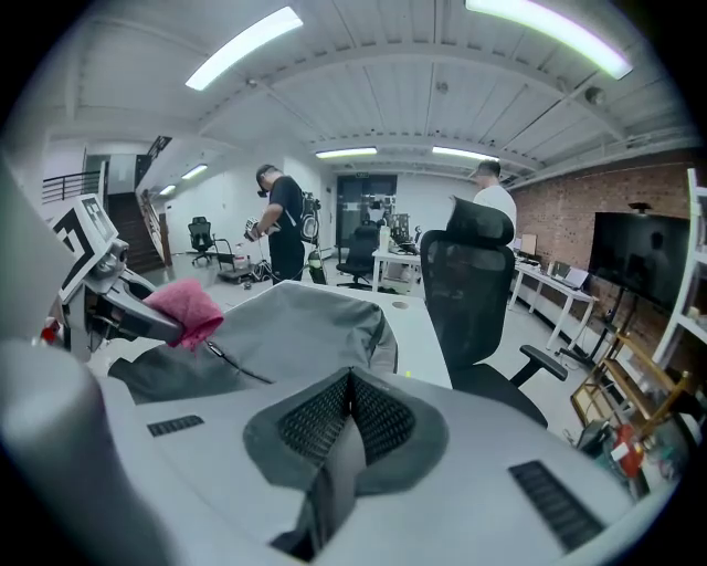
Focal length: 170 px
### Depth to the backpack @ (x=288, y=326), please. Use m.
Looks like 0.305 metres.

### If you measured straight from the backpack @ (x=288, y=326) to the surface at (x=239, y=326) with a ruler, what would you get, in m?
It comes to 0.092 metres.

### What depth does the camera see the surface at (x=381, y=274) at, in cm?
Close to 285.6 centimetres.

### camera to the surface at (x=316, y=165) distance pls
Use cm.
I'd estimate 351.8 centimetres.

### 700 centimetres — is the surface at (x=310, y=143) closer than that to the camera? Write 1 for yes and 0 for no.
1

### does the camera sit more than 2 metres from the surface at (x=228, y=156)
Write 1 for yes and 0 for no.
1

